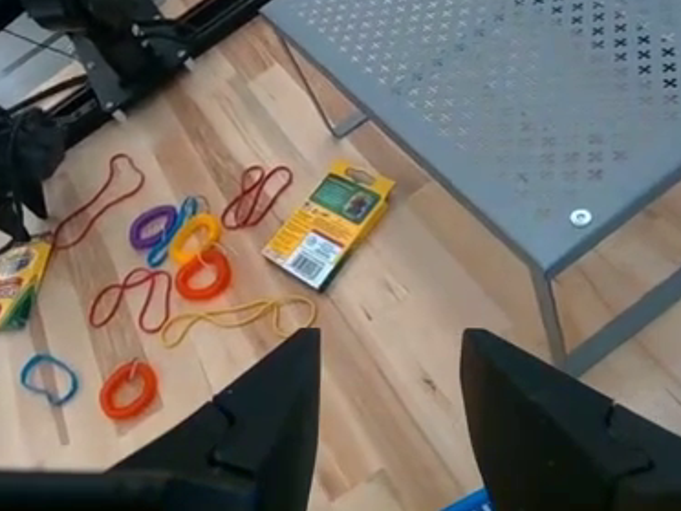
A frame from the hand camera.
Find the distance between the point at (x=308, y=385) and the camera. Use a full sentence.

The range from the camera to the point at (x=308, y=385) is 0.087 m.

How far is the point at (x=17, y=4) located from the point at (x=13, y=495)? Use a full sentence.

The estimated distance from the point at (x=13, y=495) to the point at (x=17, y=4) is 1.133 m.

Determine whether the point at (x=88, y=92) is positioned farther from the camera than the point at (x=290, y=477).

yes

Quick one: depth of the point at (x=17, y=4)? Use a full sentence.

Along the camera's viewing axis, the point at (x=17, y=4) is 0.954 m out.

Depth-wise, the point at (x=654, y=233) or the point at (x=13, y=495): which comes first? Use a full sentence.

Of the point at (x=654, y=233) and the point at (x=13, y=495), the lower depth value goes to the point at (x=13, y=495).

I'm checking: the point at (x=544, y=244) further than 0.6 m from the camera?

no

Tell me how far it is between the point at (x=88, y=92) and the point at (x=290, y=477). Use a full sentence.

The actual distance between the point at (x=88, y=92) and the point at (x=290, y=477) is close to 0.785 m.

